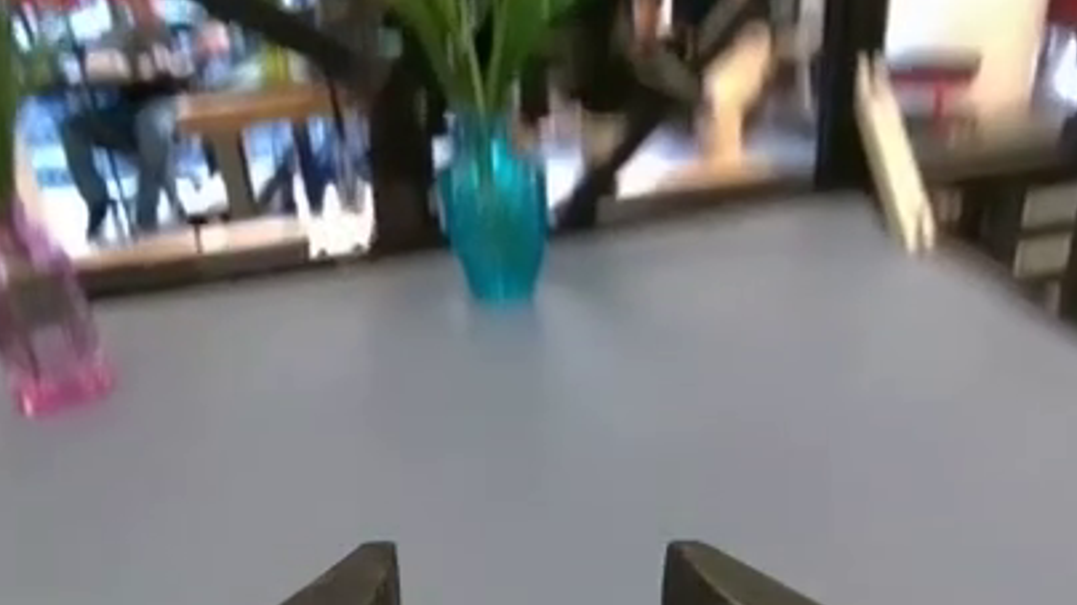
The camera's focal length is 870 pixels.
distance camera the blue vase
(Unit: meters) Use a full sentence.
Looking through the camera, the blue vase is about 0.567 m away.

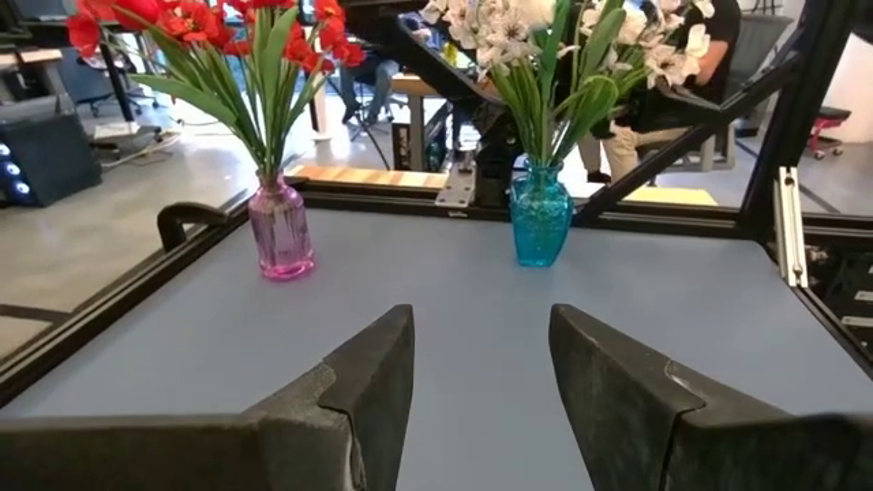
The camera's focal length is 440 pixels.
distance camera the blue vase
(Unit: meters) Use a full sentence.
Looking through the camera, the blue vase is about 0.497 m away.

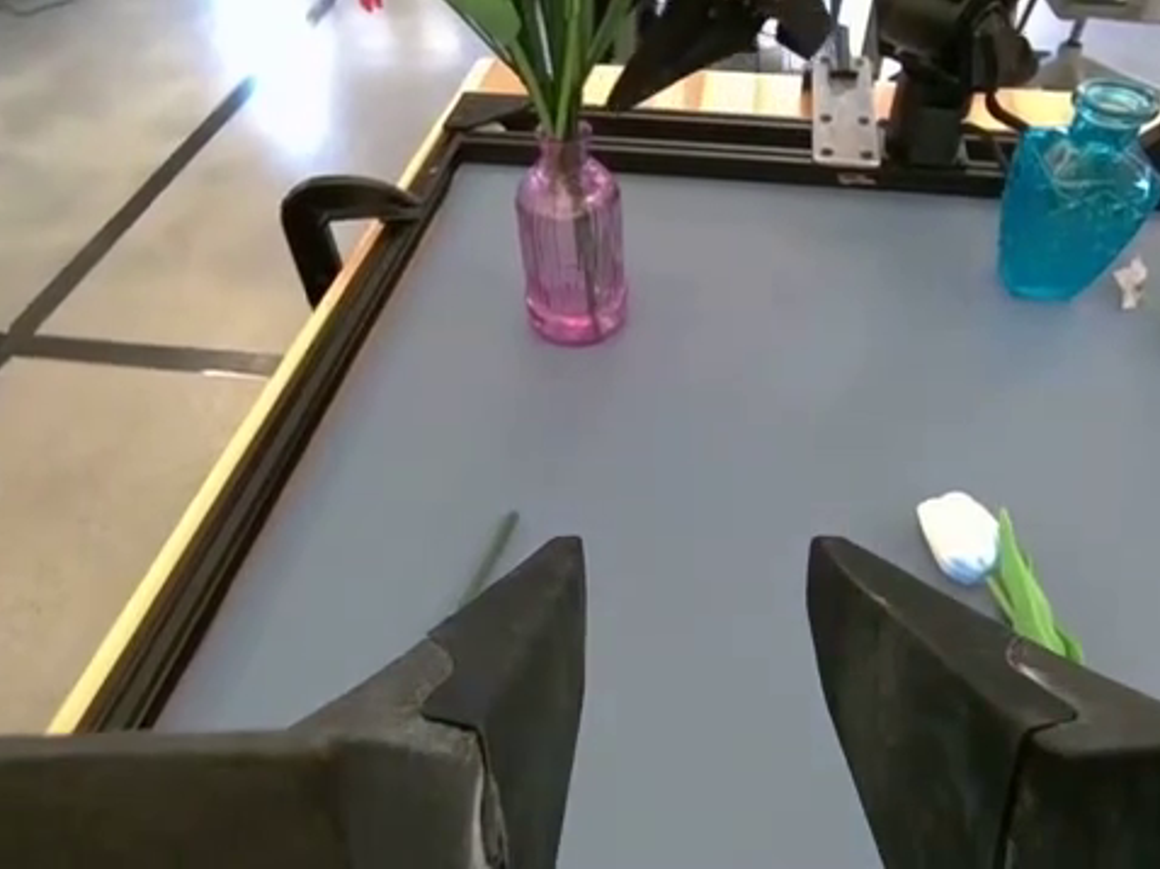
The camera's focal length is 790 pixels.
distance camera the white tulip at pixel (959, 527)
(Unit: meters) Use a full sentence.
Looking through the camera, the white tulip at pixel (959, 527) is about 0.368 m away.

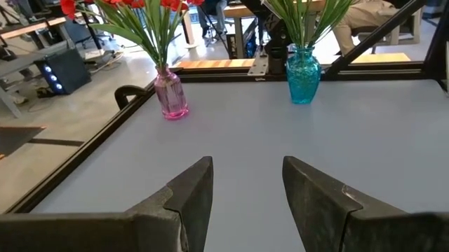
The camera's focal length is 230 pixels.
distance camera the blue vase
(Unit: meters) Use a full sentence.
Looking through the camera, the blue vase is about 0.473 m away.

